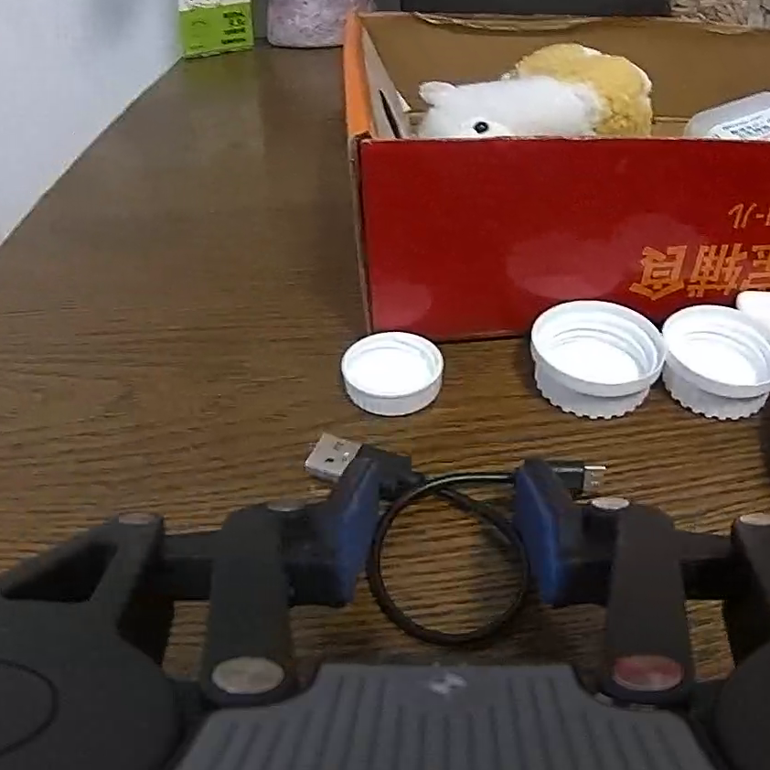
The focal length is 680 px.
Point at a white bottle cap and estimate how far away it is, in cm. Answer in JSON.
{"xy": [391, 370], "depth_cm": 20.4}
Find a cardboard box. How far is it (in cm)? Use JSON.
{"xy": [483, 234], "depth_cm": 20.1}
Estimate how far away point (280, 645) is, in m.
0.064
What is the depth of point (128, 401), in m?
0.203
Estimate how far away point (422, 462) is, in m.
0.185
